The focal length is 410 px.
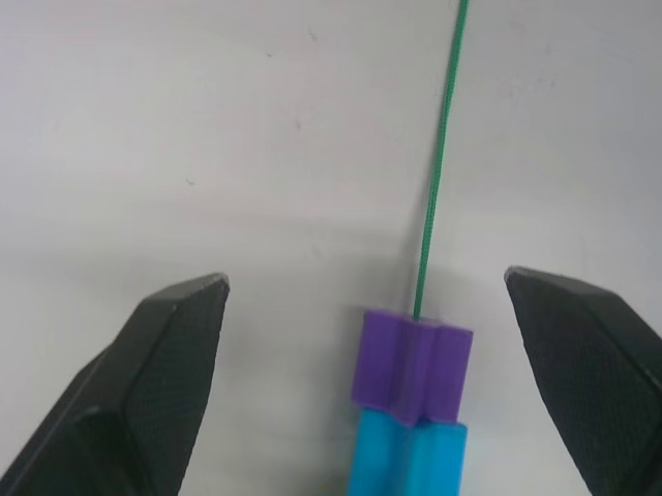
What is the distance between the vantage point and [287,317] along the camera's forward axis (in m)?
0.135

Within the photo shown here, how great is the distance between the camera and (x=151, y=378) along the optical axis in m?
0.062

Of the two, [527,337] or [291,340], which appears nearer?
[527,337]

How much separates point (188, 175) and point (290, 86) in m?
0.047

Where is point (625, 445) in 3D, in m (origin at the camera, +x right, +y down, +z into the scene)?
(0.045, 0.031, 0.062)

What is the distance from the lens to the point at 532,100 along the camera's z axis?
13.6cm

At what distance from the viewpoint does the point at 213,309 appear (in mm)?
91

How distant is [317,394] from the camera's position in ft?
0.437

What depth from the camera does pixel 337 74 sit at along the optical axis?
139 mm

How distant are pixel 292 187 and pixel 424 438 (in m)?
0.087

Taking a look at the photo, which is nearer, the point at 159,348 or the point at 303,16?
the point at 159,348

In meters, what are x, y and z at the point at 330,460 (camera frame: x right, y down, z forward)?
(0.000, 0.070, 0.132)

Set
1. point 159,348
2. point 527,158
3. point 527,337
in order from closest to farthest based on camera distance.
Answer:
point 159,348 → point 527,337 → point 527,158

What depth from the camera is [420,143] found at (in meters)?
0.136

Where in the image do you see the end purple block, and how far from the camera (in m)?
(412, 363), 0.112 m

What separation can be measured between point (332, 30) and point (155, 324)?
117mm

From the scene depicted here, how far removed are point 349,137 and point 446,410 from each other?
3.54 inches

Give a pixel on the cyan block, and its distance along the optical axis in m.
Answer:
(405, 461), 0.110 m

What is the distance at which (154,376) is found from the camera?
6.3 cm
